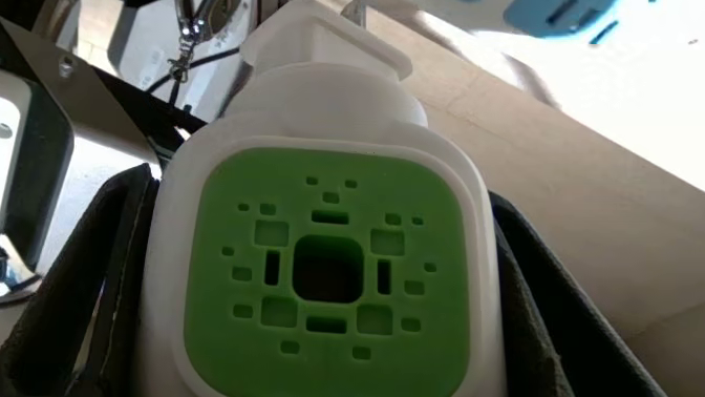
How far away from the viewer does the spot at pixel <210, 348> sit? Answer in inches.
3.5 inches.

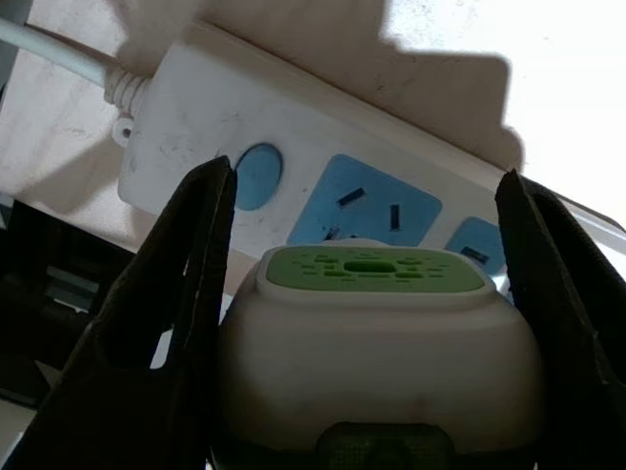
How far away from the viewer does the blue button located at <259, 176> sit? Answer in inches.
7.9 inches.

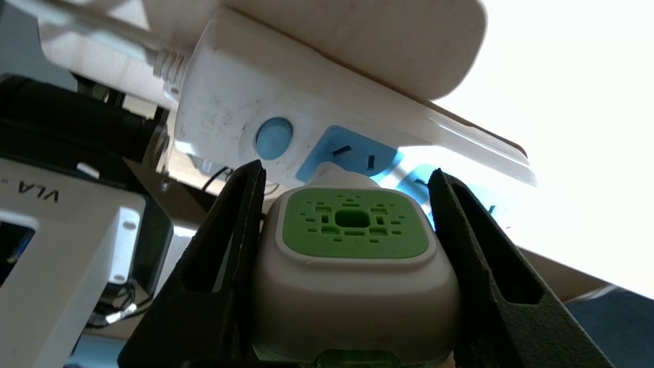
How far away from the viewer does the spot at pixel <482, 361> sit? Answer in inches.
2.9 inches.

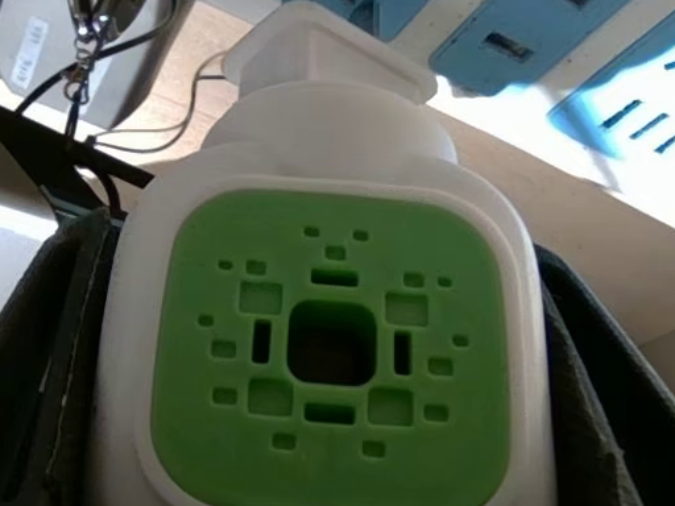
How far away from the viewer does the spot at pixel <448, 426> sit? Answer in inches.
3.5 inches.

